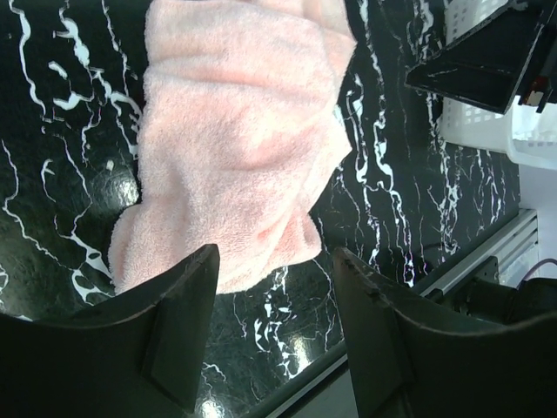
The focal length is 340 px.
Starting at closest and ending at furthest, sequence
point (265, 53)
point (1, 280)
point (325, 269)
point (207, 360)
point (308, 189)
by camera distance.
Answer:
point (1, 280), point (265, 53), point (207, 360), point (308, 189), point (325, 269)

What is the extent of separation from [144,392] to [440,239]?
513 mm

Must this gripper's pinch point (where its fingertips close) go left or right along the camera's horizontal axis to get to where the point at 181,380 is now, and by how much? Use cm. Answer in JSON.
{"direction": "left", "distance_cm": 2.6}

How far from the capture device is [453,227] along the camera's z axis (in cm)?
52.7

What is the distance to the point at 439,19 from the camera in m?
0.47

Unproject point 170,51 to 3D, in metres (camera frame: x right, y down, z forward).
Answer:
(-0.080, -0.116, 0.244)

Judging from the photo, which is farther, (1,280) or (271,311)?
(271,311)

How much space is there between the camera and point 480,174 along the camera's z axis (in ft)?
1.85

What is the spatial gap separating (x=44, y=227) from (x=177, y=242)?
0.284 ft

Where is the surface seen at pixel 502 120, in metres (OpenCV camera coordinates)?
(0.257, -0.106, 0.387)

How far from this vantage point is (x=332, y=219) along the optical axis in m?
0.38

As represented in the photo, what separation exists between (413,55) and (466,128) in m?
0.12

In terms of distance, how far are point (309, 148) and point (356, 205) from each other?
138 mm

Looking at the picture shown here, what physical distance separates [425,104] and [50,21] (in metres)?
0.42

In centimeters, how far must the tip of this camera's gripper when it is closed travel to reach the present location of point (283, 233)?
14.5

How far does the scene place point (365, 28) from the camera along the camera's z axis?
1.260 feet

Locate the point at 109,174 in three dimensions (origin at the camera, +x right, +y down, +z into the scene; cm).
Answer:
(-12.3, -2.7, 24.3)

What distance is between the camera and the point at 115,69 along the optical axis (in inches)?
9.46

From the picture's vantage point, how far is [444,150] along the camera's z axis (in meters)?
0.49

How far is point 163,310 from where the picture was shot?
0.08 m

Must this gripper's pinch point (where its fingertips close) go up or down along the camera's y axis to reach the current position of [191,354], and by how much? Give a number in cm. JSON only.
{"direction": "down", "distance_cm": 2.6}

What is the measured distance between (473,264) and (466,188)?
13.3 cm

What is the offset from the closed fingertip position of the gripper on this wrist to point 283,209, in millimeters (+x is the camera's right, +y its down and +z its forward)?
(5, -21, 107)

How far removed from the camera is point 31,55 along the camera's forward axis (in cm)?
21.3

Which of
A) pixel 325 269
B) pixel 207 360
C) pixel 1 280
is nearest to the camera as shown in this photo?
pixel 1 280

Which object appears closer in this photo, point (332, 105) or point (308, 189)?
point (332, 105)

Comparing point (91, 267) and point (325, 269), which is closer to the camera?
point (91, 267)
